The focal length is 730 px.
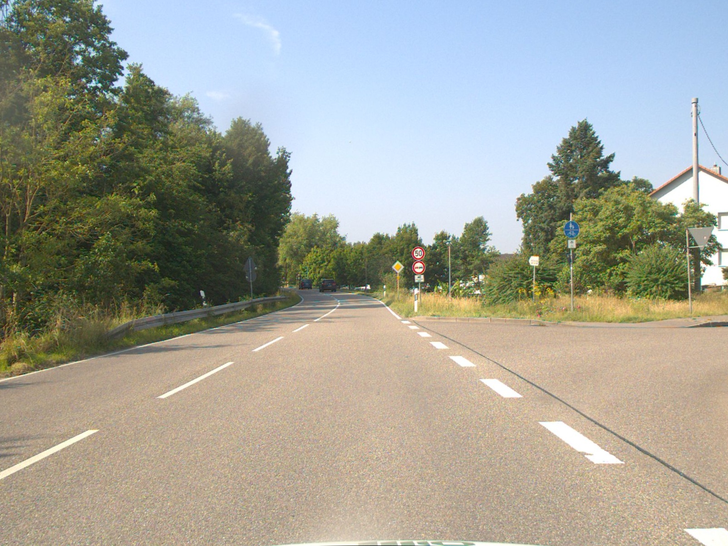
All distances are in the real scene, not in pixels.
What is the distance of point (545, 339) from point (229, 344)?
7.37 m

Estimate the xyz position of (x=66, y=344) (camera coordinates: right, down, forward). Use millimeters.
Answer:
(-6127, 1397, 15262)

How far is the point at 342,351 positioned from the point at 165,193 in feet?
115

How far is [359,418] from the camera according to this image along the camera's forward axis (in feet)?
25.0

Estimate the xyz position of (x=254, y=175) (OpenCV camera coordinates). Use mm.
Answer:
(-10353, -8796, 69797)

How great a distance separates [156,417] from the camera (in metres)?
7.92

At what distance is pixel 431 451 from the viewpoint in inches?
245

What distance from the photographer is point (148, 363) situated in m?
13.8

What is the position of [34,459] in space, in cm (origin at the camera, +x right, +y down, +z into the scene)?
(-275, 149, 620)

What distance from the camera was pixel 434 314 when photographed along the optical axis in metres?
24.7

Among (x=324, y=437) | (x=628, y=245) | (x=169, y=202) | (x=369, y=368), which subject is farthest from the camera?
(x=169, y=202)

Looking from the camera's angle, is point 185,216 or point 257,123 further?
point 257,123

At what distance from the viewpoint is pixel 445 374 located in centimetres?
1075

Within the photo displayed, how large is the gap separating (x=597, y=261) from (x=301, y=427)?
3051 cm

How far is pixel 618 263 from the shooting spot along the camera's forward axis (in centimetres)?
3479

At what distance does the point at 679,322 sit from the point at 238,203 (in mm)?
46681

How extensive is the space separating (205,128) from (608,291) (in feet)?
120

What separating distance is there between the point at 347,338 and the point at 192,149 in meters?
40.6

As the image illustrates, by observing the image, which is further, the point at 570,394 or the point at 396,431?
the point at 570,394

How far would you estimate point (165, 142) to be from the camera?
52.1 meters

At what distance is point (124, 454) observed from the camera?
6226 mm

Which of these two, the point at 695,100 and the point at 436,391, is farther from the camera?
the point at 695,100

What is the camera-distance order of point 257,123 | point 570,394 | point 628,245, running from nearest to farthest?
point 570,394 → point 628,245 → point 257,123
